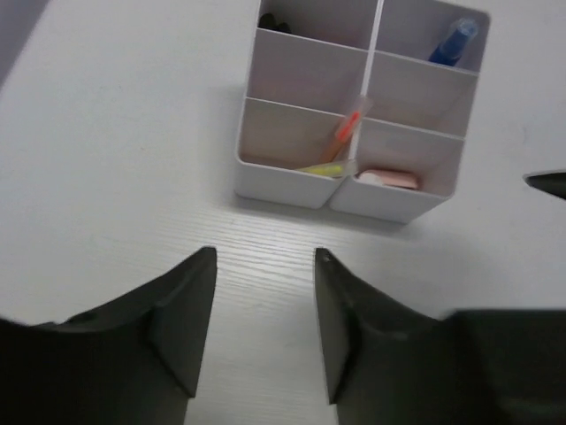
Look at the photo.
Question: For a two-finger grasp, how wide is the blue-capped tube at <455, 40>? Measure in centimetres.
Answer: 1.9cm or so.

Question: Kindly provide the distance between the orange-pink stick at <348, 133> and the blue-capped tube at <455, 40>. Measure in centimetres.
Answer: Approximately 11.8cm.

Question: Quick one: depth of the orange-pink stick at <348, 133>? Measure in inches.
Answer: The orange-pink stick at <348, 133> sits about 11.1in away.

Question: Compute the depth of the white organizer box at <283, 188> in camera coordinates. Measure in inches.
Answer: The camera is 12.3in from the white organizer box at <283, 188>.

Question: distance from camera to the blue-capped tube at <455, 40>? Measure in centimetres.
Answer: Maybe 28.3cm.

